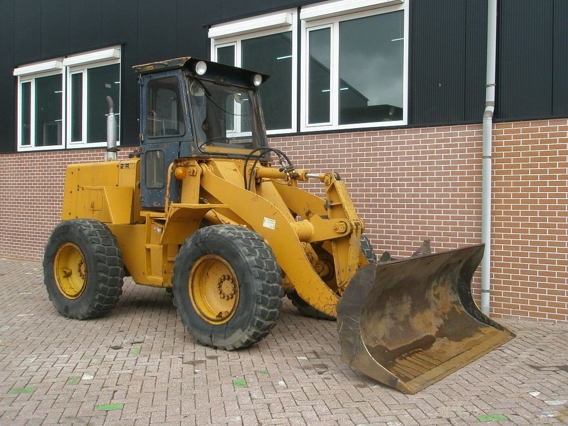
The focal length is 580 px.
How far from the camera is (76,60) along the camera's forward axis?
1187cm

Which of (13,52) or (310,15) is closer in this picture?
(310,15)

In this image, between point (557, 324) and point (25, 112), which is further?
point (25, 112)

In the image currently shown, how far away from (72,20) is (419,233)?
28.2 ft

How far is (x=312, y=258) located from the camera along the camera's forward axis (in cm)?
636

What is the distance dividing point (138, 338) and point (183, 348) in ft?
2.24

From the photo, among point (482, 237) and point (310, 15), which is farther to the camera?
point (310, 15)

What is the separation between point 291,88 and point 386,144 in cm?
204

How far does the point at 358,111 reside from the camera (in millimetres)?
8570

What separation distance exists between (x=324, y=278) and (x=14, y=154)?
945 centimetres

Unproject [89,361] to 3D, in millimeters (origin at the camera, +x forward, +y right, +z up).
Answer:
(5336, -1797, -1368)

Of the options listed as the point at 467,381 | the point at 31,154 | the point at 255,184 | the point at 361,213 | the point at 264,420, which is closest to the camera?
the point at 264,420

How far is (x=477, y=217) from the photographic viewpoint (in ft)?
24.0

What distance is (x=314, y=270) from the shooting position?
552 cm

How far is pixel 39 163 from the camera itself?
12.5 m

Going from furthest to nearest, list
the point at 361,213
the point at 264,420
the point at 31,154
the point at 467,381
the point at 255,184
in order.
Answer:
the point at 31,154, the point at 361,213, the point at 255,184, the point at 467,381, the point at 264,420

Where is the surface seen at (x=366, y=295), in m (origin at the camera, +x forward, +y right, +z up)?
(4.71, 0.67, -0.67)

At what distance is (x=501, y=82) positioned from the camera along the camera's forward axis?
23.5 feet

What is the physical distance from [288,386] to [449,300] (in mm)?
2244

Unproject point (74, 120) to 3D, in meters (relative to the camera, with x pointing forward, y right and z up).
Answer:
(12.16, -4.40, 1.94)

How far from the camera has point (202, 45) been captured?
10.1 metres

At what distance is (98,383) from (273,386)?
144 centimetres

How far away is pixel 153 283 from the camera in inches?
265
